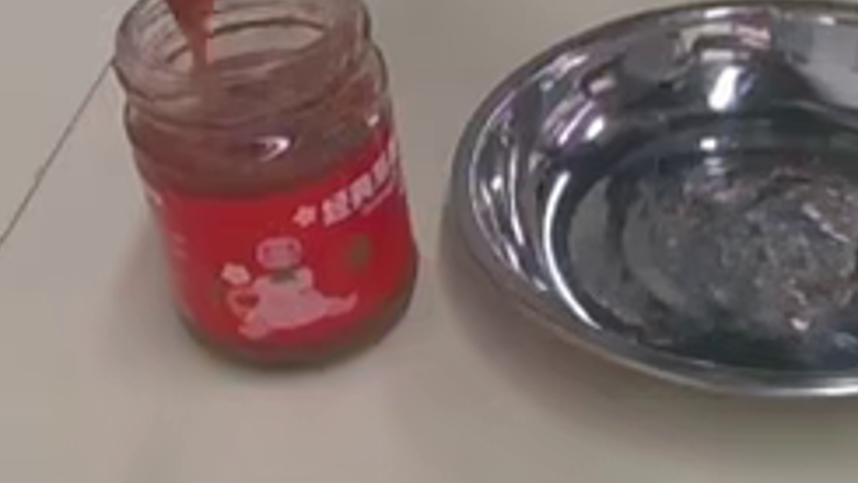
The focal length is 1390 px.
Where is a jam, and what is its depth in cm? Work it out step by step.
Pixel: (264, 148)
Edges: (147, 201), (393, 131)
Apparent size = sqrt((393 - 147)**2 + (201 - 131)**2) = 256 px
Physical size ~ 5.4 cm
Distance from the camera = focal length * physical size / apparent size = 1390 * 5.4 / 256 = 29.3 cm
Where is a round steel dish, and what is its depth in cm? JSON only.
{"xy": [670, 183], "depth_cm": 33.0}
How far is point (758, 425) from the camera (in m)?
0.277
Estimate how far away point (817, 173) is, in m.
0.324
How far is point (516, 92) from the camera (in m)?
0.343
